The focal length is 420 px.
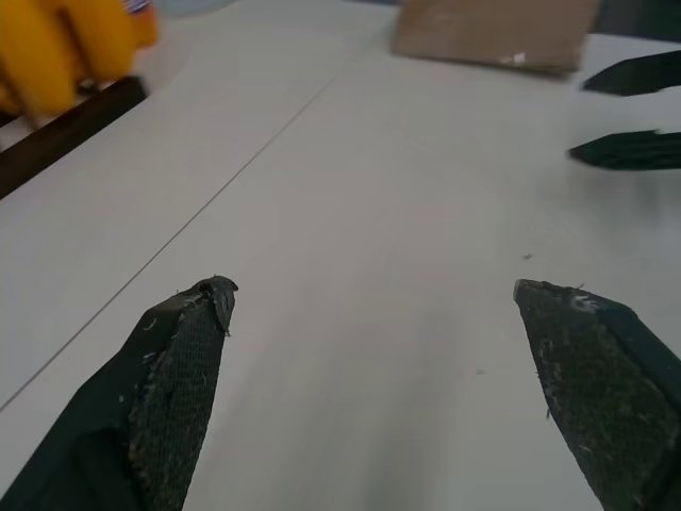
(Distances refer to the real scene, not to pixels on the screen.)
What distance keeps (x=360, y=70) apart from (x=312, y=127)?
13.7 cm

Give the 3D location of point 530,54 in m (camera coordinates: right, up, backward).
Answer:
(0.201, 0.219, -0.451)

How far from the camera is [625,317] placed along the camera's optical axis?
0.236ft

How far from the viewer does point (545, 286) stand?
92mm

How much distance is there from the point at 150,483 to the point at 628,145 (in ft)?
1.013

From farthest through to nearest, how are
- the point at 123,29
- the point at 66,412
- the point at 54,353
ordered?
the point at 123,29
the point at 54,353
the point at 66,412

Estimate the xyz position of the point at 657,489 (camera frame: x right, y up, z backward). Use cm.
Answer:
(4.5, -3.3, -6.0)

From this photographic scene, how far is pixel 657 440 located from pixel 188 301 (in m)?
0.080

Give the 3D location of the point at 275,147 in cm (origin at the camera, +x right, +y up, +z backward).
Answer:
(-6.3, 10.3, -39.1)

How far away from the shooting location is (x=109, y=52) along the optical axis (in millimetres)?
398

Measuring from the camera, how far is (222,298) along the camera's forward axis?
99 millimetres

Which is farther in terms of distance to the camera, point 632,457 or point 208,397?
point 208,397

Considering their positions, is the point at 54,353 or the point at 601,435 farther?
the point at 54,353

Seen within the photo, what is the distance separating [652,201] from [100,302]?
1.331 feet

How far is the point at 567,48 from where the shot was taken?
0.435 metres

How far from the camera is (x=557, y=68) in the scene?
0.447m

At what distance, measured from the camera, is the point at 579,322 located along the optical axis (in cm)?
7.7

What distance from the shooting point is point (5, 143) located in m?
0.410

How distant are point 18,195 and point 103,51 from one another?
6.20 inches

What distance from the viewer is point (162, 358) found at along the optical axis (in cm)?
6.6

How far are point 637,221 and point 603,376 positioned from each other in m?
0.296

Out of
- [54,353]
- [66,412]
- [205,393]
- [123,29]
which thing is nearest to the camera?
[66,412]

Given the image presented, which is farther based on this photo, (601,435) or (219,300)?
(219,300)
